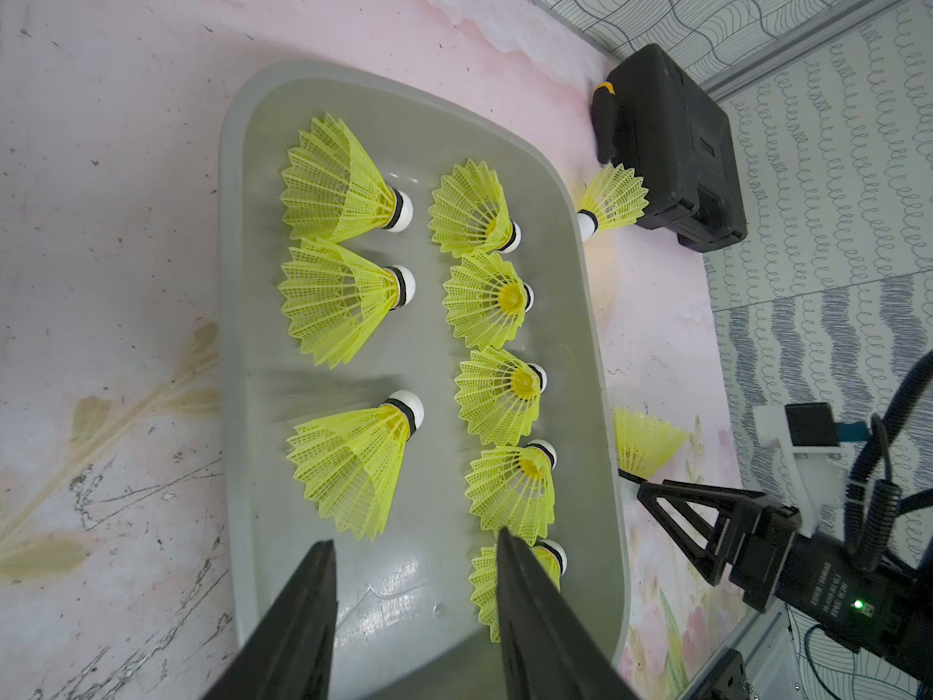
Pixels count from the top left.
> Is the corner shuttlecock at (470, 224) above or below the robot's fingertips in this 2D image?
Above.
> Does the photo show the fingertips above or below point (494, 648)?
Above.
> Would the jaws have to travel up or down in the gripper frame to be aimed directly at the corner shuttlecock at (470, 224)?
Up.
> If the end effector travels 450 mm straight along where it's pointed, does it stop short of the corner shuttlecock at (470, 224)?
No.
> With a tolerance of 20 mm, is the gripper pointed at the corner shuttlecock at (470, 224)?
No.
